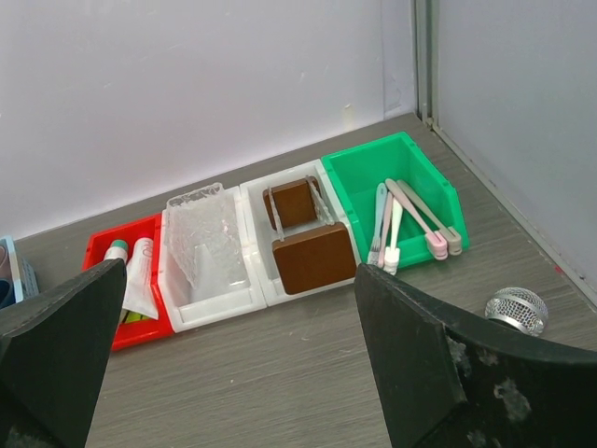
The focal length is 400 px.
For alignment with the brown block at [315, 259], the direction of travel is right.
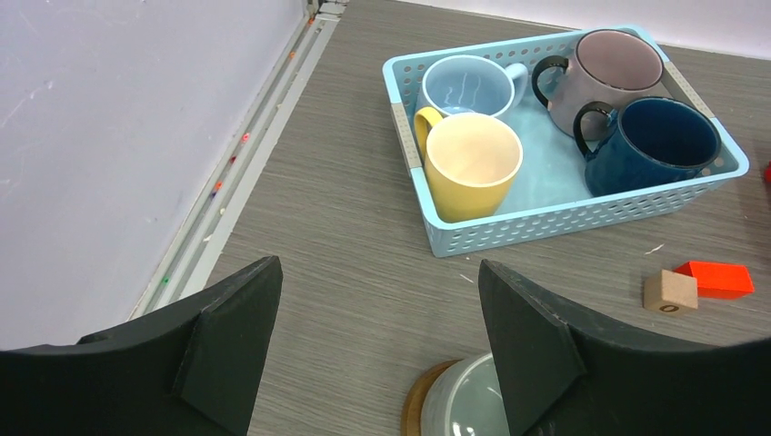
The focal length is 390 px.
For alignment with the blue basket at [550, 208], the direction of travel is right.
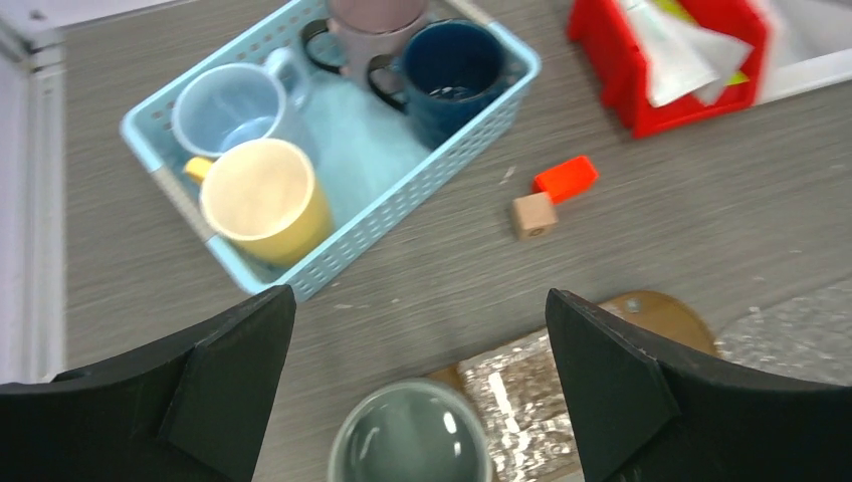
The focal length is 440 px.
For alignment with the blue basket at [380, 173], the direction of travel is left.
